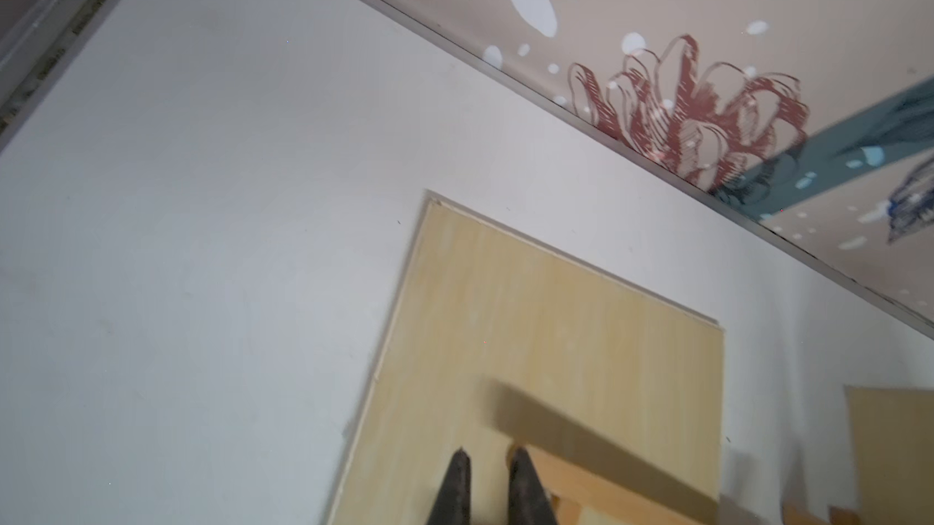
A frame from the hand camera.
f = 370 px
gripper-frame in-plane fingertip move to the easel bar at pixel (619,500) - 8.2 cm right and 14.5 cm down
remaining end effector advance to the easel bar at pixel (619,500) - 8.0 cm
